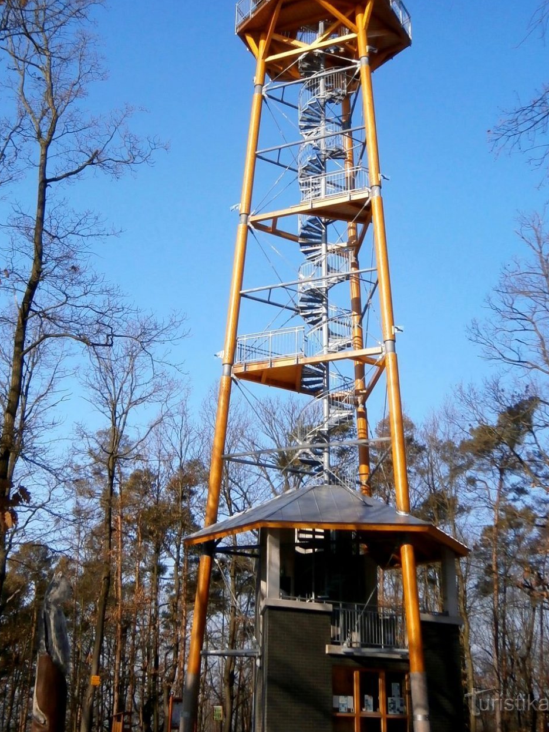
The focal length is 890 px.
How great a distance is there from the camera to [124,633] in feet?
126

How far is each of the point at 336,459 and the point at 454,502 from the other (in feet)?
26.0

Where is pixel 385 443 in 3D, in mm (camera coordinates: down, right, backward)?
(2943, 4207, -33560)

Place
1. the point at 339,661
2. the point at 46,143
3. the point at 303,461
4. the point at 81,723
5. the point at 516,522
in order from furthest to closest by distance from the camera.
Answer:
the point at 516,522, the point at 81,723, the point at 303,461, the point at 339,661, the point at 46,143

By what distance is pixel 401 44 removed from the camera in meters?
23.5

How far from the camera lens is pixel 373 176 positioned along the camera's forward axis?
809 inches

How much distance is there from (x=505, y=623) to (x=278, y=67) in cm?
2751

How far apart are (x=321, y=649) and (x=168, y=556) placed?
20.3 meters

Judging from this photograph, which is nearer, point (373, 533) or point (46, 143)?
point (46, 143)

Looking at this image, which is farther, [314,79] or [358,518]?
[314,79]

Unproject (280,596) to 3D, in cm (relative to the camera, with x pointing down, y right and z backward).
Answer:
(483, 14, -1872)

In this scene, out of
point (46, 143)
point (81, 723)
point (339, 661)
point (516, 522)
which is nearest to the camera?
point (46, 143)

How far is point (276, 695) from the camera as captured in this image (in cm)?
1662

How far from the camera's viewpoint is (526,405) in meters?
27.0

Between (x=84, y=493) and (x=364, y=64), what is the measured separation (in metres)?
14.5

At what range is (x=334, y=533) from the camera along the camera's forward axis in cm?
2016

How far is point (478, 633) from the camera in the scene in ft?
141

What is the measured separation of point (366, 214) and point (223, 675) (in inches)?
962

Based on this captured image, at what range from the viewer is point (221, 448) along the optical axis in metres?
20.2

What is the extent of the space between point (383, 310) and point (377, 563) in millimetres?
6674

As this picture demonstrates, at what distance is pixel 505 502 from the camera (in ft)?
116

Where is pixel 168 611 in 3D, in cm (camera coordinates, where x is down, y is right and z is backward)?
(1099, -472, -4005)

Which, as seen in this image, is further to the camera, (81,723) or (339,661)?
(81,723)
